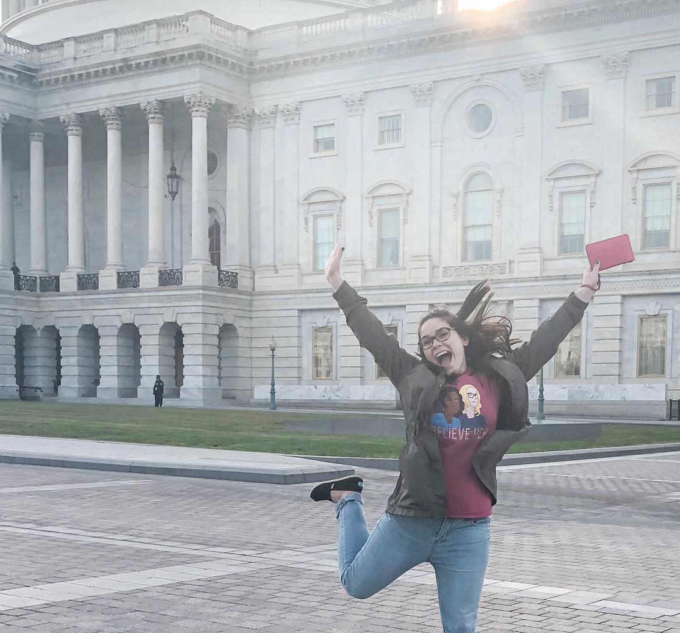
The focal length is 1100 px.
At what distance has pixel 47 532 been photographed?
36.0 ft

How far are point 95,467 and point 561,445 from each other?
363 inches

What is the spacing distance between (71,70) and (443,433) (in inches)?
2138

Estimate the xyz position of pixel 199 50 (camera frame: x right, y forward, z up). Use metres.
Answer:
(-6.60, 51.53, 12.48)

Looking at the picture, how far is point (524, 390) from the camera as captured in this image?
473 cm

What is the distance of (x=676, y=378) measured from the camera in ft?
139

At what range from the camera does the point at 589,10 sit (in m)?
44.0

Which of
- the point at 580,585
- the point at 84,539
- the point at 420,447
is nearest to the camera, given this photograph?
the point at 420,447

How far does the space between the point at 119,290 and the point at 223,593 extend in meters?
47.6

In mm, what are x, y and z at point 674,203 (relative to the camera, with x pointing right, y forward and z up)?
(13173, 43136, 4442)

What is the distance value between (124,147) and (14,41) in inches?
308

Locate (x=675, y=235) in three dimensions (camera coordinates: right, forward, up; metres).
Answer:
(13.19, 43.14, 3.19)

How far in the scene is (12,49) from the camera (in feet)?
190

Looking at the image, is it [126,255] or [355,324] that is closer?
[355,324]

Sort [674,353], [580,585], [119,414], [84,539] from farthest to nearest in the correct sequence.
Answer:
[674,353]
[119,414]
[84,539]
[580,585]

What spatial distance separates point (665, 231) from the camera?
43.5 metres

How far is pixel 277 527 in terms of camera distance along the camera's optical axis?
458 inches

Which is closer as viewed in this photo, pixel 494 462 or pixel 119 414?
pixel 494 462

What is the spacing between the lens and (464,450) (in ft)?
15.0

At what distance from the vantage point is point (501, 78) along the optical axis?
4718 cm

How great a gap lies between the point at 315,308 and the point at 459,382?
47.7m

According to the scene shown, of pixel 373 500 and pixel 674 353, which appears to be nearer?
pixel 373 500

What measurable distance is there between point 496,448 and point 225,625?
3.23 meters
